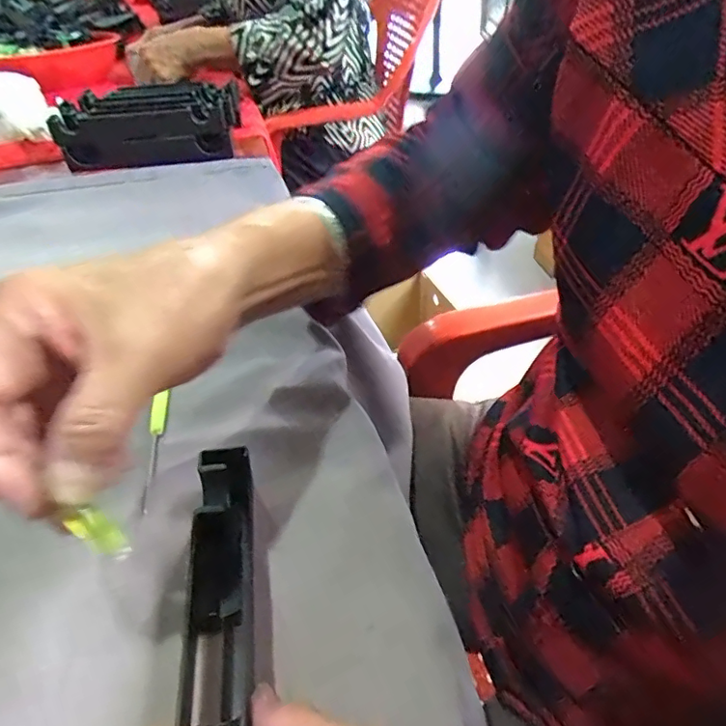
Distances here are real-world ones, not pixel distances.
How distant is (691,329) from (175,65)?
92.6 centimetres

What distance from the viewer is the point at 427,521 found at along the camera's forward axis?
15.43 inches

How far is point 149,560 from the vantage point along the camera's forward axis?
26.2 centimetres

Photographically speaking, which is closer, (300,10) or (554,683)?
(554,683)

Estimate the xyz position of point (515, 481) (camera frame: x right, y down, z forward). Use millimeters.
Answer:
(87, 68, 311)

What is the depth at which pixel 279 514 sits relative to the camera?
11.08 inches

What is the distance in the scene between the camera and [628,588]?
22.0 cm

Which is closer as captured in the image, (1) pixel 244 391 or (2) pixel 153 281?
(2) pixel 153 281

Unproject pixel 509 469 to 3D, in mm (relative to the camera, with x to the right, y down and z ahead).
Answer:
(86, 62, 318)

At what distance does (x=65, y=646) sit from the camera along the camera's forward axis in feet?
0.758

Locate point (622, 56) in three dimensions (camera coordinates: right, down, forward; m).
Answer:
(0.092, -0.109, 0.194)

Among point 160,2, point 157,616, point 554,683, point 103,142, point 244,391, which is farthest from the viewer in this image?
point 160,2

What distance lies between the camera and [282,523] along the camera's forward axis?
0.277 metres

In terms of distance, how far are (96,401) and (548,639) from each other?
0.238 m

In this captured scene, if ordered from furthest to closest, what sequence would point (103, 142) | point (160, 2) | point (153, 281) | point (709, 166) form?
point (160, 2)
point (103, 142)
point (153, 281)
point (709, 166)

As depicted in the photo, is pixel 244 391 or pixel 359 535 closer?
pixel 359 535

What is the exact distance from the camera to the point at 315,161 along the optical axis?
96.1 centimetres

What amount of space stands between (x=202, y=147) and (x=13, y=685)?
60.8cm

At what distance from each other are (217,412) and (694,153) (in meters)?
0.271

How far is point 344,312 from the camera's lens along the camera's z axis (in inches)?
13.06

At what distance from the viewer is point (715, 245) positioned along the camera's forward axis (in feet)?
0.565

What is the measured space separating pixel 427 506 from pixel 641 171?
0.272m

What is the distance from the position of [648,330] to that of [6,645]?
0.288m
